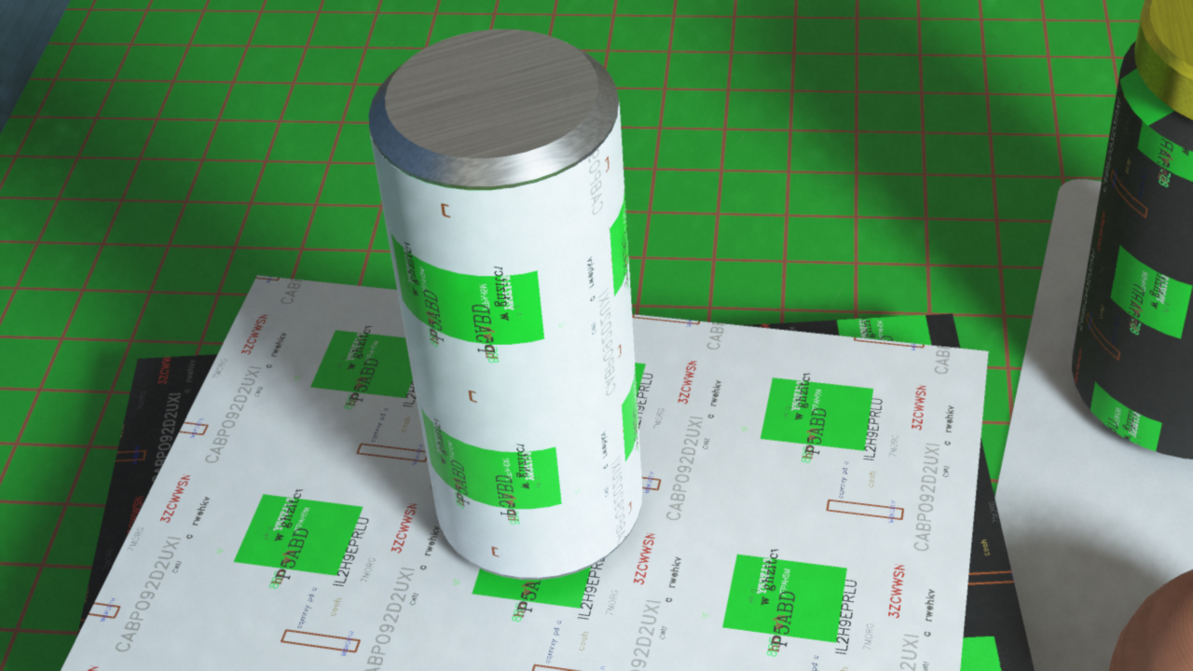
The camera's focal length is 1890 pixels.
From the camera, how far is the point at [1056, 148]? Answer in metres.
About 0.654 metres.

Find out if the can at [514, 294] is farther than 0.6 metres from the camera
No.

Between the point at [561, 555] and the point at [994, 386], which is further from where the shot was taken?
The point at [994, 386].

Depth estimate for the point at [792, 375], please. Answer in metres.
About 0.519 metres.

